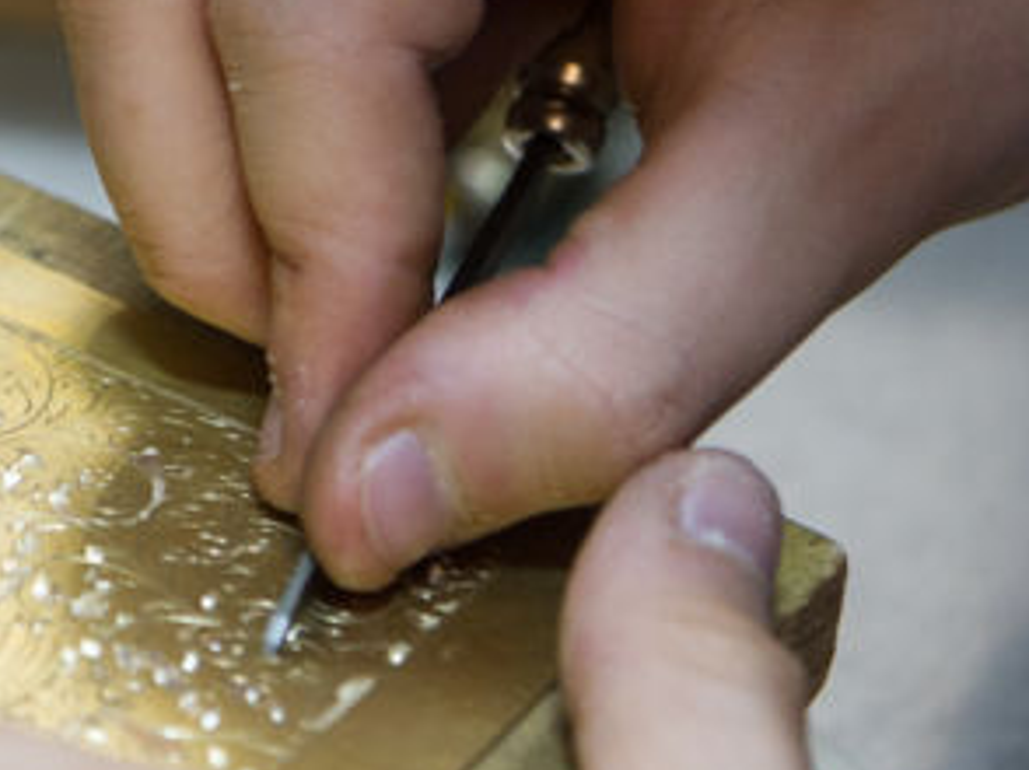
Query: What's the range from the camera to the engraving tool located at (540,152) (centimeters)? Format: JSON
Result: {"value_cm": 36.3}
